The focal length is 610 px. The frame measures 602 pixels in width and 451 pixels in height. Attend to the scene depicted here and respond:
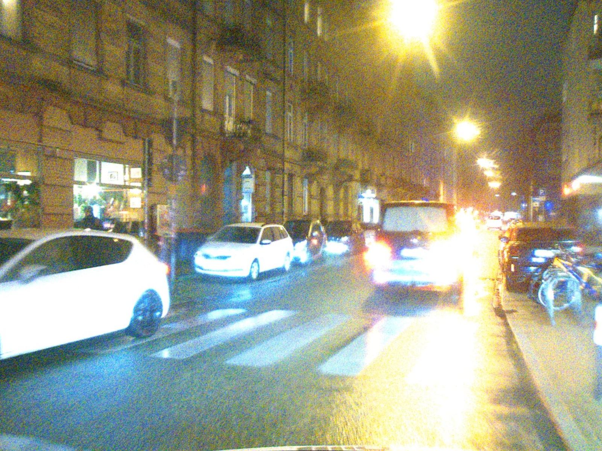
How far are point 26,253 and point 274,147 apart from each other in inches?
933

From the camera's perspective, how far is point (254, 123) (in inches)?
1011

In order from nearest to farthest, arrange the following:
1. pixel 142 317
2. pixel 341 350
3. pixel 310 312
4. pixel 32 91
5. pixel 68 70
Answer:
pixel 341 350 < pixel 142 317 < pixel 310 312 < pixel 32 91 < pixel 68 70

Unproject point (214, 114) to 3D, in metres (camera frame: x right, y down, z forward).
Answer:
(-3.35, -4.11, 23.63)

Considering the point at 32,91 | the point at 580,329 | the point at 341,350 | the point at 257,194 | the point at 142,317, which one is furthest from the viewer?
the point at 257,194

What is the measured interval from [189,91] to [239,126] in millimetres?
4123

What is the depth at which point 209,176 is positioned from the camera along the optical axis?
24.6 m

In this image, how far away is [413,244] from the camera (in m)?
12.2

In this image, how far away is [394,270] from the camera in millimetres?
12204

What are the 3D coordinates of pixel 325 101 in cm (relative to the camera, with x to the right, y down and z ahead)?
(144, -693, 3560)

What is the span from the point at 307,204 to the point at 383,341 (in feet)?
92.7

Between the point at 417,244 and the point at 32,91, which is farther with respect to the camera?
the point at 32,91

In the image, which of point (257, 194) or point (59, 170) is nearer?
point (59, 170)

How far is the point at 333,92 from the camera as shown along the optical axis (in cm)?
3971

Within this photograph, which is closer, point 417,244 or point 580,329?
point 580,329

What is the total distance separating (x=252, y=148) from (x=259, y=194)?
2.76 meters

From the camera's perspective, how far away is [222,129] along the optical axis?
24.5 meters

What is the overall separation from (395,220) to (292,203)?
2089cm

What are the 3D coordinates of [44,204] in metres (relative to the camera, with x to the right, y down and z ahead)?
(-6.33, -0.51, 15.17)

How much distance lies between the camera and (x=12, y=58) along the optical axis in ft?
45.7

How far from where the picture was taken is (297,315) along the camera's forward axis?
31.0 ft

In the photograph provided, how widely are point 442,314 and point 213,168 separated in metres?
15.9

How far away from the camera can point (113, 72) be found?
17846 mm
